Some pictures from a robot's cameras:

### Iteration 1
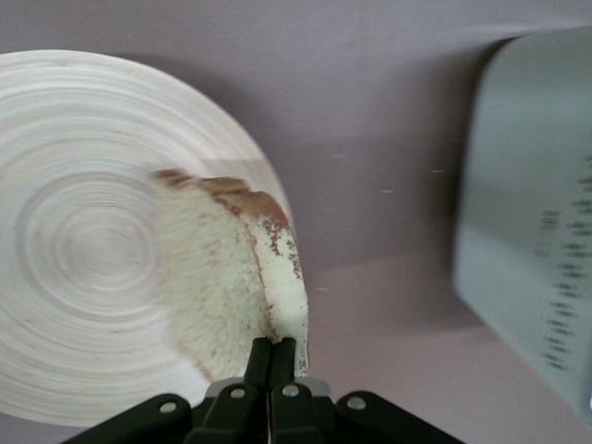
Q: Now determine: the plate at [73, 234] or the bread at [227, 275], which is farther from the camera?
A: the plate
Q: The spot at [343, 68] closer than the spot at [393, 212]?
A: yep
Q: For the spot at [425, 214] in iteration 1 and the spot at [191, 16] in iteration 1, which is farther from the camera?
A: the spot at [425, 214] in iteration 1
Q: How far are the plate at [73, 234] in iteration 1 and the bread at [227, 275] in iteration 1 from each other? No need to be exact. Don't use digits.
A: twenty centimetres

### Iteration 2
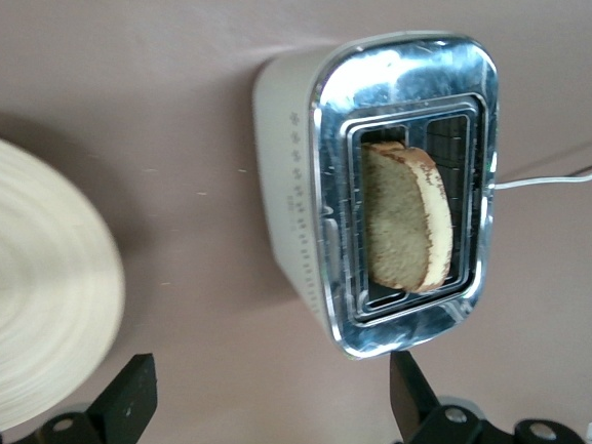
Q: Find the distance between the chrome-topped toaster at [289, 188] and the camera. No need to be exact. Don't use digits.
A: thirty-one centimetres
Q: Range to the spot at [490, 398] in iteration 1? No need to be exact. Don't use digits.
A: forty-six centimetres
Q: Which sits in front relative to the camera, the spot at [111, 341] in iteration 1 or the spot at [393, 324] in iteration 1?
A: the spot at [111, 341] in iteration 1
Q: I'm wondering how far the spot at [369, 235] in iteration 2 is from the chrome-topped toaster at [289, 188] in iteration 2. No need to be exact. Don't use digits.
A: seven centimetres
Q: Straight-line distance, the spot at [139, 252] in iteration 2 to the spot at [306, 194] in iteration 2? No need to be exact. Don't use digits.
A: twenty-three centimetres
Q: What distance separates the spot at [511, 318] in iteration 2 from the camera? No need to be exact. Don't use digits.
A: sixty-six centimetres
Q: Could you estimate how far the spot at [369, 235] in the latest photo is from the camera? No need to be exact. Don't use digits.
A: thirty centimetres
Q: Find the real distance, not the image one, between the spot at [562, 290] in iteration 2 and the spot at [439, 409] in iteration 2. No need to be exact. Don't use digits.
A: seventy-one centimetres
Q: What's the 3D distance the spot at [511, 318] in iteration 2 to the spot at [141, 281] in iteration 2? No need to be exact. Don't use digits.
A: fifty-eight centimetres
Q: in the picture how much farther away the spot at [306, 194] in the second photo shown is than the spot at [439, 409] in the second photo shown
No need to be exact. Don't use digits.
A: seventeen centimetres
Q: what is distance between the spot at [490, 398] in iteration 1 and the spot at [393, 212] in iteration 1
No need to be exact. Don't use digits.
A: twenty-eight centimetres
